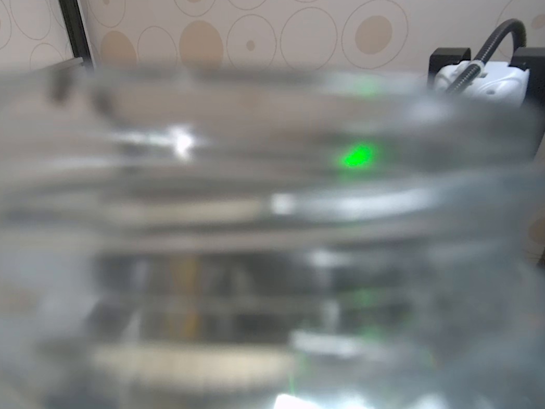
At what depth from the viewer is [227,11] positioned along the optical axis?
0.706 m

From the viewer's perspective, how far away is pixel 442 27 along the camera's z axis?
0.652 m

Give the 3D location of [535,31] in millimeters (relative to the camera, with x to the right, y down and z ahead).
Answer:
(379, -240, 625)

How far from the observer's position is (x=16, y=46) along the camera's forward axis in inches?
25.48

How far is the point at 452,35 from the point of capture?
2.140 ft

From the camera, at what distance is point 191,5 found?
0.715 meters

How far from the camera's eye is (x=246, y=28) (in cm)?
71.5

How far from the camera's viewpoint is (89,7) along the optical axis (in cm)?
75.8

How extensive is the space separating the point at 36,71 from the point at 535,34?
0.915 m

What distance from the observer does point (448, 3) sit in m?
0.633

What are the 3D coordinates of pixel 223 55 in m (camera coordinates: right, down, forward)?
(-0.112, -0.297, 0.749)

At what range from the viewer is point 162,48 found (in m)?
0.769

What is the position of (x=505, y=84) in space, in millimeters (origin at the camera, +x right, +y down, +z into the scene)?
(186, -92, 339)
